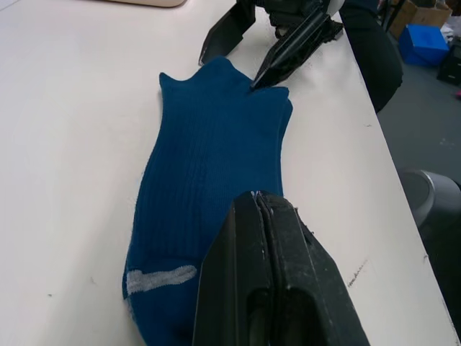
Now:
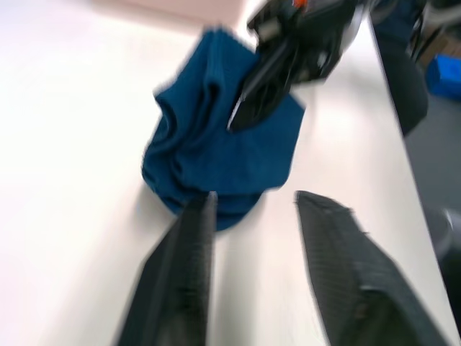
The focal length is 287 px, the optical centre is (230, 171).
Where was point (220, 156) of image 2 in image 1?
moved
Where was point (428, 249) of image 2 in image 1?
[399, 188]
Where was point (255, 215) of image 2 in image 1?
hidden
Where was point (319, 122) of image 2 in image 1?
hidden
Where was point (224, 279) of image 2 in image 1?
hidden
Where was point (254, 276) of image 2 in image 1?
hidden
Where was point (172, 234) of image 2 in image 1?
on the gripper
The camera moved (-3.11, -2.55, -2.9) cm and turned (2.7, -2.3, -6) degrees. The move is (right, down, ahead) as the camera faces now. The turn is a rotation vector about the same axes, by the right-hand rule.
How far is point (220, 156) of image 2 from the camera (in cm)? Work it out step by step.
Match in image 1: it moved, so can't triangulate
Estimated depth: about 16.7 cm
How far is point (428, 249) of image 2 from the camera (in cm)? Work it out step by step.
Match in image 1: (399, 188)
Lens distortion: small
Without the rotation = (399, 188) rotated by (-2.7, 2.3, 6) degrees = (412, 221)
Shift in y = 221 - 249 = -28 px
Pixels from centre = 221 - 171 = 50 px
Depth = (focal length * move down - pixels from centre * move ahead) / shift = (287 * (-2.55) - 50 * (-2.9)) / (-28) = (-731.85 - (-145)) / (-28) = -586.85 / (-28) = 21.0 cm
